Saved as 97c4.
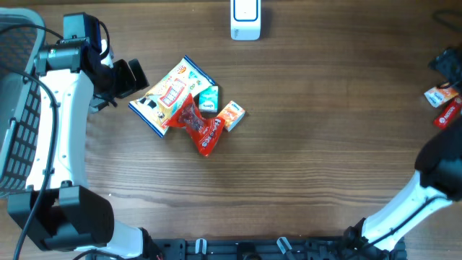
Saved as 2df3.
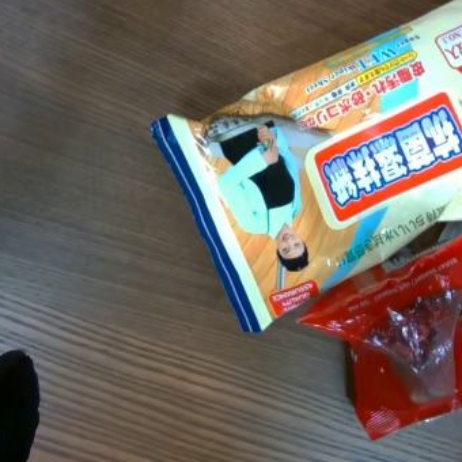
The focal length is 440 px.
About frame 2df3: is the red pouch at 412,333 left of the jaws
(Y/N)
N
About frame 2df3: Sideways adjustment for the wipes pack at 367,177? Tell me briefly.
Just about 62mm right.
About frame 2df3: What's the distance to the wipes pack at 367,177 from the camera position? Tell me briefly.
About 249mm from the camera.
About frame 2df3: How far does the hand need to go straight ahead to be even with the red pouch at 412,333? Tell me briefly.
Looks like 118mm.
